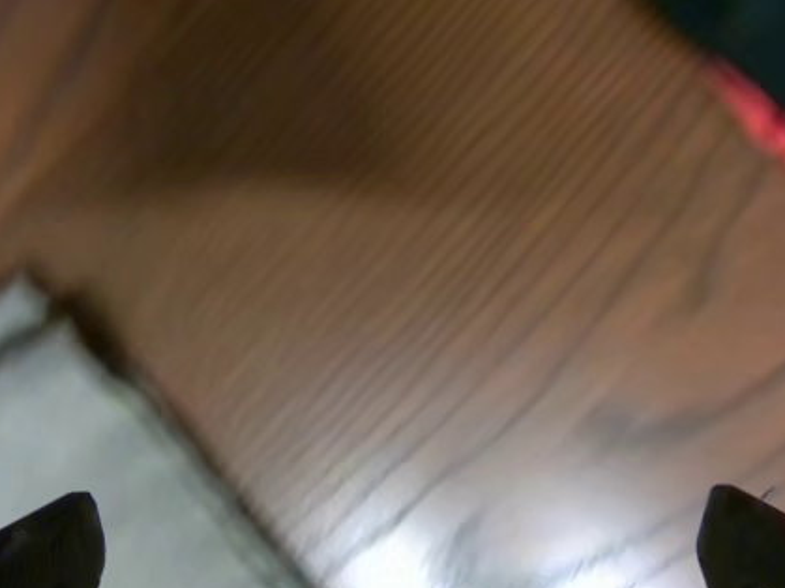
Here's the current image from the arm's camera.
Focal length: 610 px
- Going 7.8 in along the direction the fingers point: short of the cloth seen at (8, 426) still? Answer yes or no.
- No
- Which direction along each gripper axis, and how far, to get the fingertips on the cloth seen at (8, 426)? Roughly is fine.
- 13 cm to the left, 4 cm down, 9 cm forward
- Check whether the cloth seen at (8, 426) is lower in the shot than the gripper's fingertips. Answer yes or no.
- No
